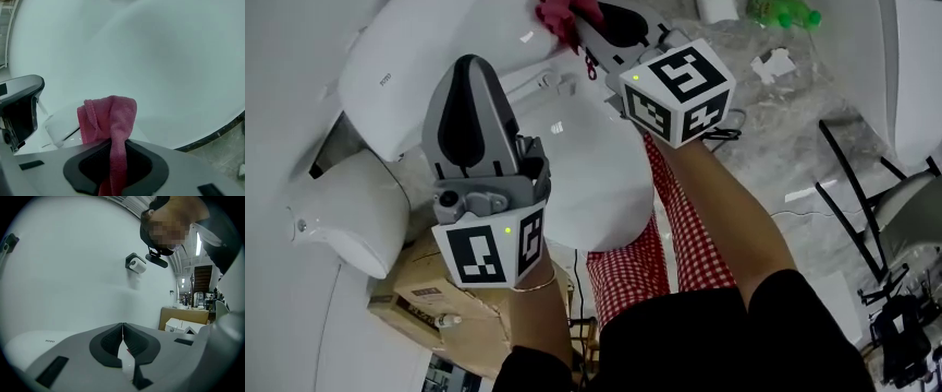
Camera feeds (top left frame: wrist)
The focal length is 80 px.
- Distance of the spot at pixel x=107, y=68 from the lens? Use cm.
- 32.4 centimeters.
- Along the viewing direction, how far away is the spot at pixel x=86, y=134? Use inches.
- 3.8 inches.
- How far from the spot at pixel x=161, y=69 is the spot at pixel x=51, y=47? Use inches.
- 24.0 inches.
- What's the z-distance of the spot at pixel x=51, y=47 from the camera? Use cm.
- 34.1 centimeters.
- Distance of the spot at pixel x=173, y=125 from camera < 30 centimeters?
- No.
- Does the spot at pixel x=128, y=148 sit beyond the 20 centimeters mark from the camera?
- No.
